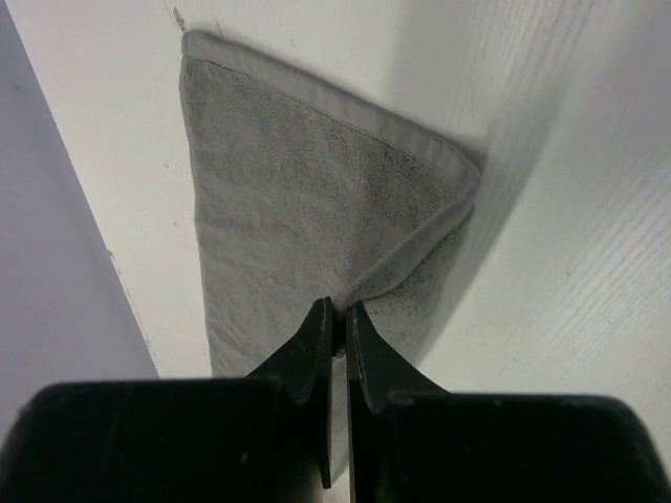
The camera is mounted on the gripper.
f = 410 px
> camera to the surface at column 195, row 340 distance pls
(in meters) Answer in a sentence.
The depth of the surface at column 195, row 340 is 0.604 m.
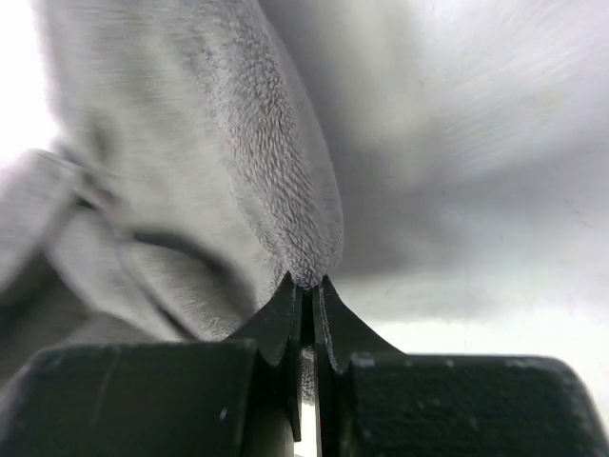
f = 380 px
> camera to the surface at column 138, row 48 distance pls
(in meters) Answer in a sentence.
The depth of the surface at column 138, row 48 is 0.175 m.
